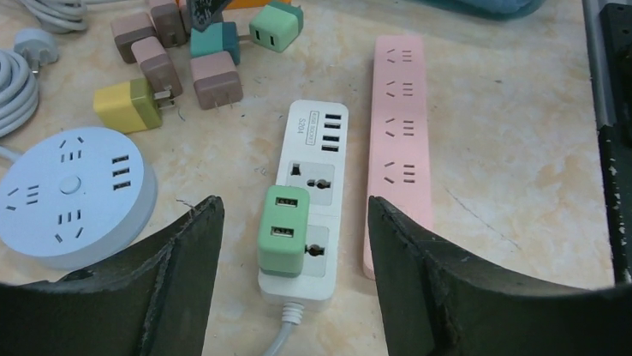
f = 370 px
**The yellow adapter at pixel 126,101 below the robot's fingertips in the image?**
no

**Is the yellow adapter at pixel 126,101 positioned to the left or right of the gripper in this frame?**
left

